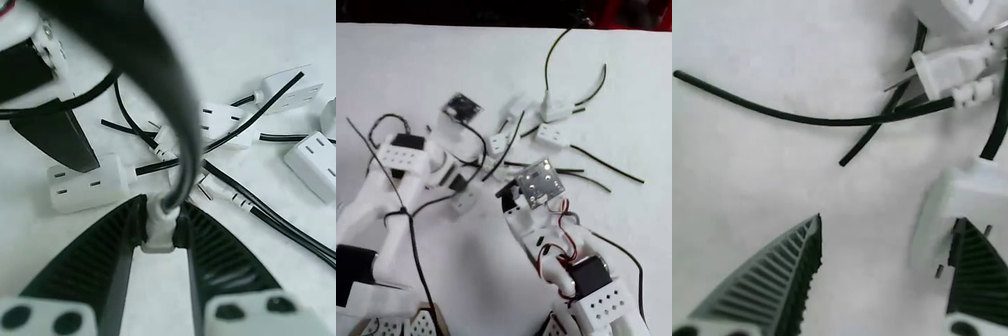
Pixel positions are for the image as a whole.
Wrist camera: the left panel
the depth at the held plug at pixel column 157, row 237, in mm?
Around 122 millimeters.
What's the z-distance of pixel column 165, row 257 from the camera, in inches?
The camera is 7.9 inches from pixel column 165, row 257.
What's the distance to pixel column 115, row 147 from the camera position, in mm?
I'd estimate 238 millimeters.
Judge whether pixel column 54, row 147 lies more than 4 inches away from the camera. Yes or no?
yes
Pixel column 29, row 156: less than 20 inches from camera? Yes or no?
yes
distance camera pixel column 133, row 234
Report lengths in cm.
11.7 centimeters from the camera.
